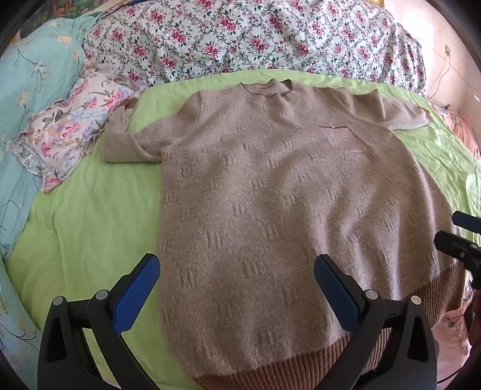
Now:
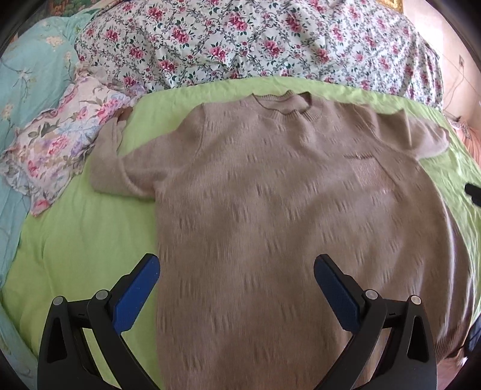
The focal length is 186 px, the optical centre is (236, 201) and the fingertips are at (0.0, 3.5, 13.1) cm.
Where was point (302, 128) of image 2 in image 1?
[282, 106]
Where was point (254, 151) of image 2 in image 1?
[241, 124]
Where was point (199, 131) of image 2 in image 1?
[196, 111]
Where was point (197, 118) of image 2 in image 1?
[195, 102]
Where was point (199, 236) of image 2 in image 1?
[197, 178]
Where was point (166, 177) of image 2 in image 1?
[170, 143]
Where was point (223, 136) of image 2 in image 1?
[217, 114]
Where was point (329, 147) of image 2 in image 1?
[305, 120]
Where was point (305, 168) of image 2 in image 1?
[283, 133]
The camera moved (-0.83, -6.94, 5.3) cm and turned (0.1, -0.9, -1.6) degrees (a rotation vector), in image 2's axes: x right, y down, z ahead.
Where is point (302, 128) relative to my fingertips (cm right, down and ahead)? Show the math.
Match in image 1: (282, 106)
Lens distortion: too large to triangulate
Depth ≈ 29.9 cm
Right of the camera ≈ 11.7 cm
Down from the camera ≈ -13.0 cm
Offset = (right, down, depth) - fingertips = (11.7, -13.0, 29.9) - (0.0, 3.5, 13.1) = (11.7, -16.5, 16.8) cm
Between the fingers? no
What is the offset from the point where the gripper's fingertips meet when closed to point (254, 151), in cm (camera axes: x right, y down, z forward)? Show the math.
Match in image 1: (241, 124)
Lens distortion: too large to triangulate
Depth ≈ 27.6 cm
Right of the camera ≈ 2.7 cm
Down from the camera ≈ -7.7 cm
Offset = (right, down, depth) - fingertips = (2.7, -7.7, 27.6) - (0.0, 3.5, 13.1) = (2.7, -11.2, 14.5) cm
Between the fingers? no
